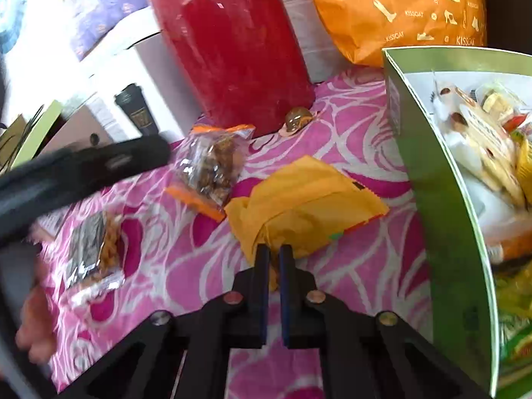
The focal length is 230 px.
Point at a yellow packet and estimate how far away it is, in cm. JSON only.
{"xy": [302, 204], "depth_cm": 12.3}
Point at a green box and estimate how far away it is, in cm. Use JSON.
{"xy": [450, 196], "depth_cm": 7.3}
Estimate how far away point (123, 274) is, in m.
0.171
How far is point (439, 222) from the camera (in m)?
0.090
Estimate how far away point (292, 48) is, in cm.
20.6
